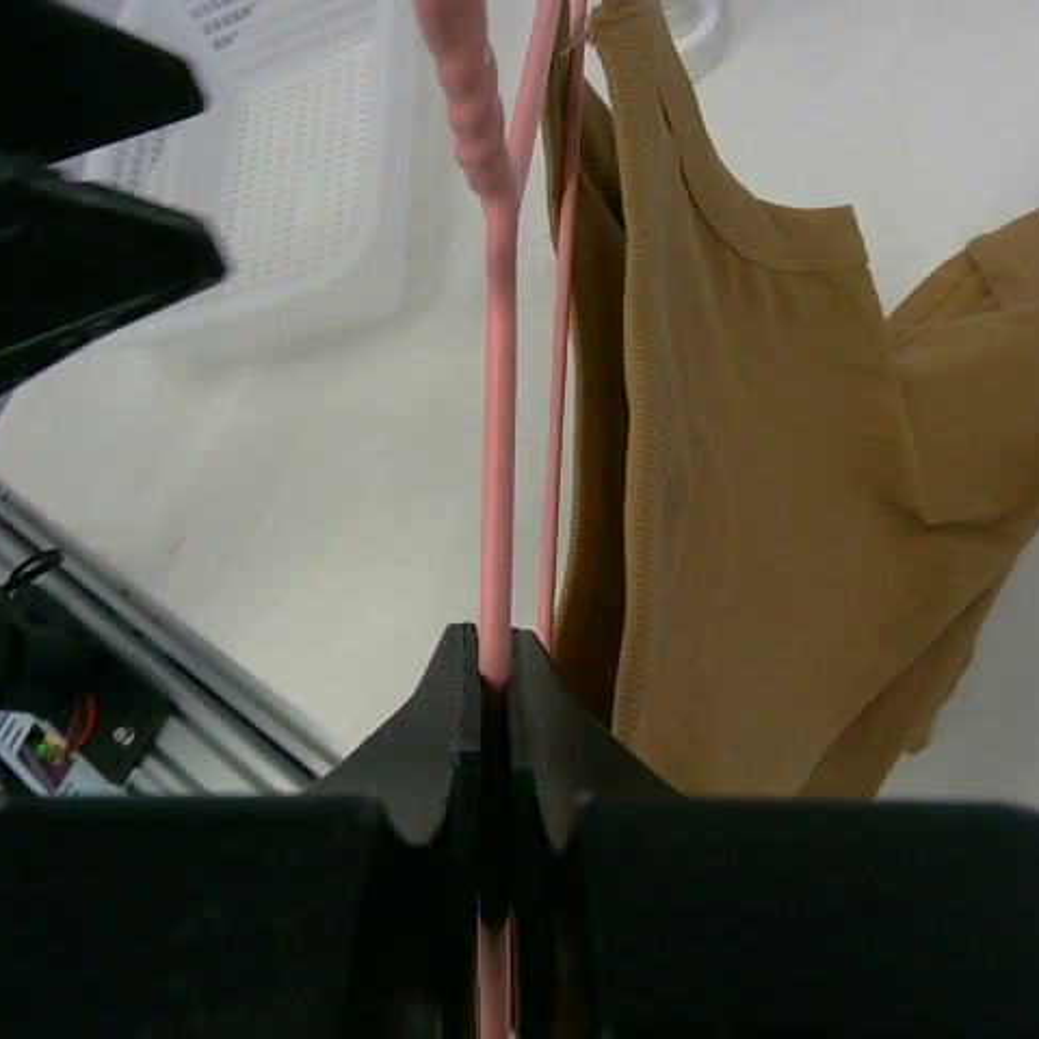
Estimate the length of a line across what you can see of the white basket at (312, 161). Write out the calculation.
True size ≈ 27.0 cm
Edge pixels: (89, 177), (440, 177)
Size in the image = 440 - 89 = 351 px
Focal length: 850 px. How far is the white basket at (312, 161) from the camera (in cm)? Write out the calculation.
Depth = focal length · true size / size in the image = 850 · 27.0 / 351 = 65.4 cm
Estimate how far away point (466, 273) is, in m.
0.598
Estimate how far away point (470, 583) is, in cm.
52.5
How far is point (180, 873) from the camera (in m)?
0.032
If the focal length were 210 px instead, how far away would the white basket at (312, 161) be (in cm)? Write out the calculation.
Depth = focal length · true size / size in the image = 210 · 27.0 / 351 = 16.2 cm
